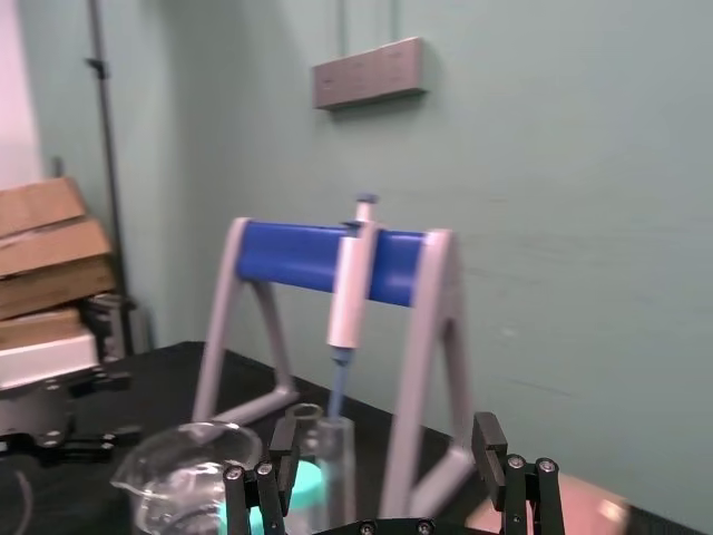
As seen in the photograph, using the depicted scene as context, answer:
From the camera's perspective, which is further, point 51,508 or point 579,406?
point 579,406

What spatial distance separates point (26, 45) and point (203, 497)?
2.75 meters

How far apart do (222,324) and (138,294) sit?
1408 mm

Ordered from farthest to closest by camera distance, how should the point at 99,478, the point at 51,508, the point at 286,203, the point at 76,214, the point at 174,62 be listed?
the point at 76,214 → the point at 174,62 → the point at 286,203 → the point at 99,478 → the point at 51,508

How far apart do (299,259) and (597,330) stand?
0.49 meters

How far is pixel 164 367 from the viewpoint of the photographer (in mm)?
788

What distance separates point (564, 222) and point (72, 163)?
7.112ft

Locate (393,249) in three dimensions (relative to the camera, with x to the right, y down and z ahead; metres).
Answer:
(0.031, -0.024, 0.414)

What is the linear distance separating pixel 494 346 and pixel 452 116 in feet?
1.38

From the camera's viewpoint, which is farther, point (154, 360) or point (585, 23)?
point (154, 360)

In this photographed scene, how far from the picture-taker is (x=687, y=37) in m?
0.56

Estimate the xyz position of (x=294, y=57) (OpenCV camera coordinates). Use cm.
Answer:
(-15.3, -50.0, 100.5)

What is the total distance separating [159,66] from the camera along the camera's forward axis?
1384 millimetres

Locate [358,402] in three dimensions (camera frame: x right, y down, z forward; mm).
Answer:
(-4, 191, 651)

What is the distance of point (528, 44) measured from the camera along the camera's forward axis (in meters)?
0.68

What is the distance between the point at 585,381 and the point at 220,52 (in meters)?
1.17

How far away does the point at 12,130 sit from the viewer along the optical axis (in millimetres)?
2211

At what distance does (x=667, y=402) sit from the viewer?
0.64m

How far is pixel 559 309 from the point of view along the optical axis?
71.5 centimetres

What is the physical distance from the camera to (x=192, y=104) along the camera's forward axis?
1297 millimetres

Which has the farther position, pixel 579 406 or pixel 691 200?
pixel 579 406

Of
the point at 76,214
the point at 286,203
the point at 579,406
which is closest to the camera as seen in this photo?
the point at 579,406

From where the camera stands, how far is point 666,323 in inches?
24.50
